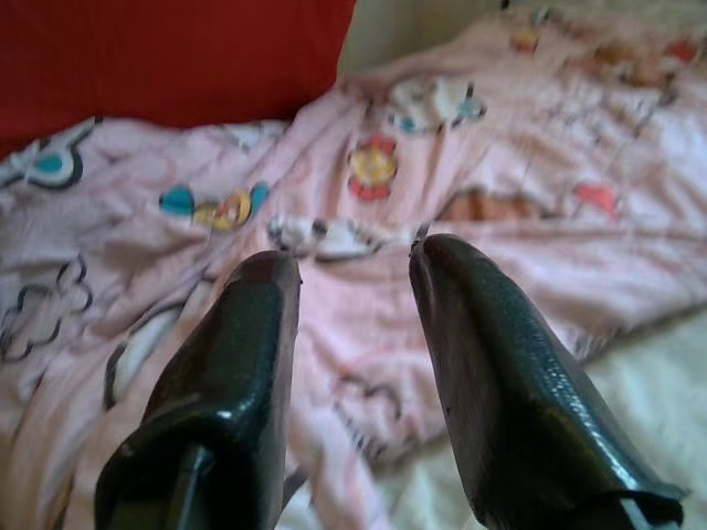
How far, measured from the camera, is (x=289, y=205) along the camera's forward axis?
0.53 m

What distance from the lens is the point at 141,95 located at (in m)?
0.54

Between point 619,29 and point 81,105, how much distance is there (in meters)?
0.99

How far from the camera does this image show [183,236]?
461 millimetres

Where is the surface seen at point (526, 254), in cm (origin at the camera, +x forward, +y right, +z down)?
(45.1, 18.4, -0.6)

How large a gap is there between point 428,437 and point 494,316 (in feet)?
1.05

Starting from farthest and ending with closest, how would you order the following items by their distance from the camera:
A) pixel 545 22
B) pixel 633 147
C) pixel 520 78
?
pixel 545 22 → pixel 520 78 → pixel 633 147

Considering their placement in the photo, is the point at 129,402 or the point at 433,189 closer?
the point at 129,402

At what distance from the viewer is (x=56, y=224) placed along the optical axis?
0.45 meters

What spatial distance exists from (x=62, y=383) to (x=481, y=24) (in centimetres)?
104.1

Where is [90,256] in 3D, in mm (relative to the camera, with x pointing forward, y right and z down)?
(440, -259, -4)

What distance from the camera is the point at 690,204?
523mm

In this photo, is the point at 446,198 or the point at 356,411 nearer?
the point at 356,411

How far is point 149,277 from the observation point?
0.45 metres

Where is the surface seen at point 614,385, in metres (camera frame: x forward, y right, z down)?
(0.397, 0.243, 0.115)

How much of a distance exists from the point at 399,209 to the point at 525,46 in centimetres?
57.3

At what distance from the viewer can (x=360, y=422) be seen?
1.089 feet

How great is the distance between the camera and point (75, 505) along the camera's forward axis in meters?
0.32

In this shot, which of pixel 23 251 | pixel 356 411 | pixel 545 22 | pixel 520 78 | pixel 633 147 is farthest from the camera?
pixel 545 22

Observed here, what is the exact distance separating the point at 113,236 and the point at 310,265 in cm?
20.1

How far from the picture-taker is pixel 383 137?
2.171 feet

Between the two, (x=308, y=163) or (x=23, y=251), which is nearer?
(x=23, y=251)

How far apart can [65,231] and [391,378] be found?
35.5 centimetres
